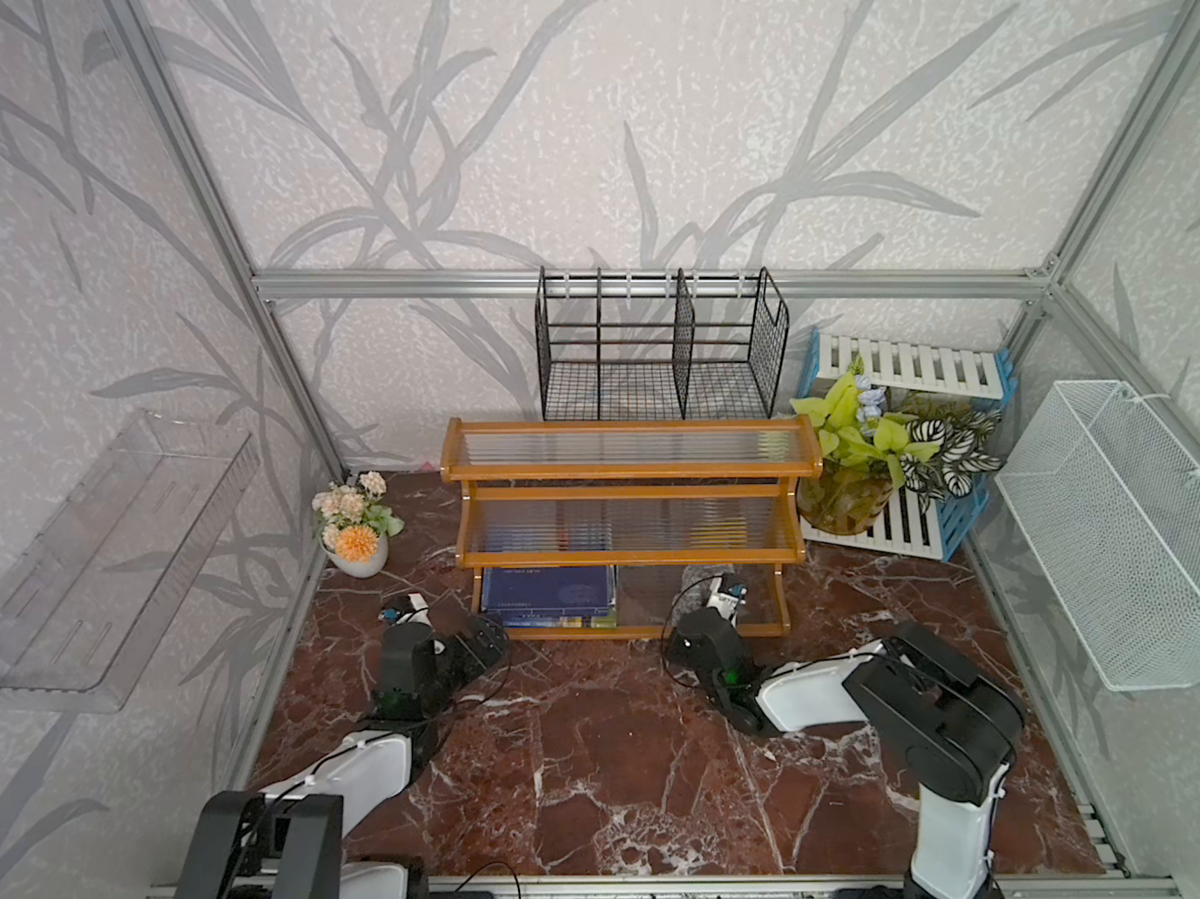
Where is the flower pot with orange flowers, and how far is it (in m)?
(355, 530), 0.999 m
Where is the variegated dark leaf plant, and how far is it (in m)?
(959, 431), 0.913 m
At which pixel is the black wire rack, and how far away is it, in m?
(613, 344), 1.071 m
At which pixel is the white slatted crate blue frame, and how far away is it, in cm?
(909, 375), 98.7 cm
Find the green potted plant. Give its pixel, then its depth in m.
(863, 454), 0.927 m
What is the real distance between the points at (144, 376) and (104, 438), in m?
0.106
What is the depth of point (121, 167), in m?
0.738
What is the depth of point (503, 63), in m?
0.771
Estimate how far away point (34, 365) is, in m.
0.631
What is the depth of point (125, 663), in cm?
61.2
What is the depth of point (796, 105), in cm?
80.6
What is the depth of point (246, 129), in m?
0.816
